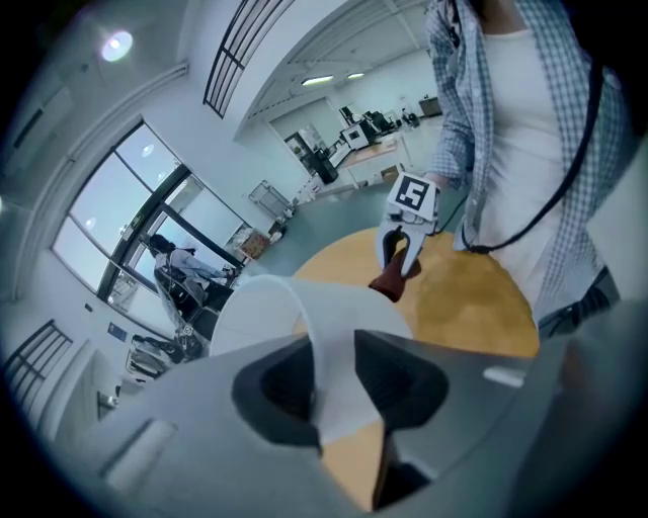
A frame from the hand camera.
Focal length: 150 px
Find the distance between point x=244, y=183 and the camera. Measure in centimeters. 295.6 cm
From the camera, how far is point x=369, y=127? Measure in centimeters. 212.1 cm
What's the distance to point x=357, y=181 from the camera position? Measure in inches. 104.7 in
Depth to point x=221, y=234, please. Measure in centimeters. 301.8 cm
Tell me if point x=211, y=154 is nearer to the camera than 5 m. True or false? true
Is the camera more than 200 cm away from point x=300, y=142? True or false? true
